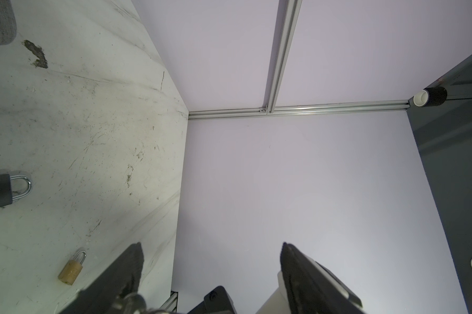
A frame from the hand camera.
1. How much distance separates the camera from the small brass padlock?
approx. 26.8 cm
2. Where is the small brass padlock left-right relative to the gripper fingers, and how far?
20.9 cm left
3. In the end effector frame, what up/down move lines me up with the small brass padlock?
17.6 cm down
